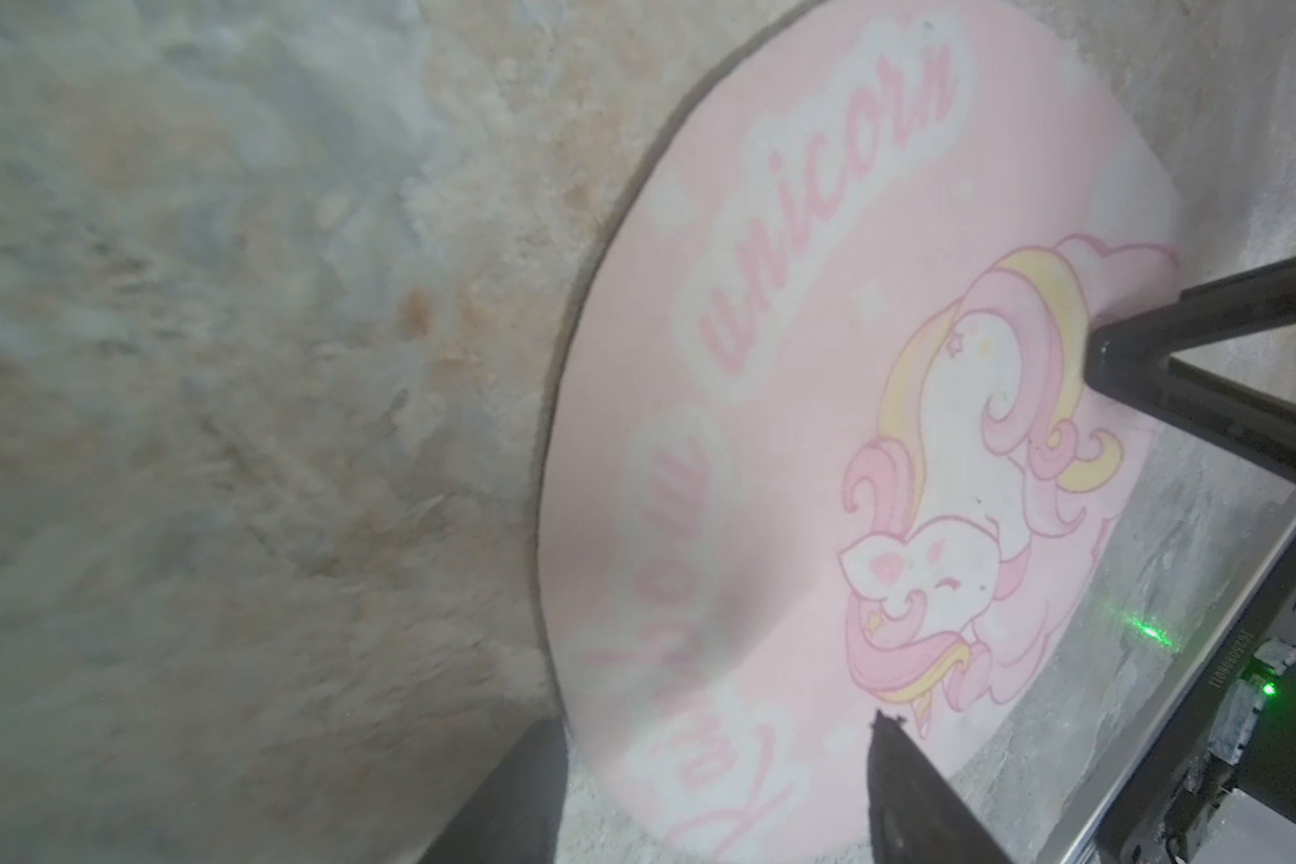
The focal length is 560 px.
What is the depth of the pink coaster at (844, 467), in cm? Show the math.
Actual size ≈ 16.5 cm
Edges: (653, 834), (1033, 21)
Apparent size = √((1033 − 653)² + (834 − 21)²) = 897 px
Distance = focal length × actual size / apparent size = 560 × 16.5 / 897 = 10.3 cm
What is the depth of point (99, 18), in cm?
5.1
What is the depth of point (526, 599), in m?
0.08
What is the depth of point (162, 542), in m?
0.06
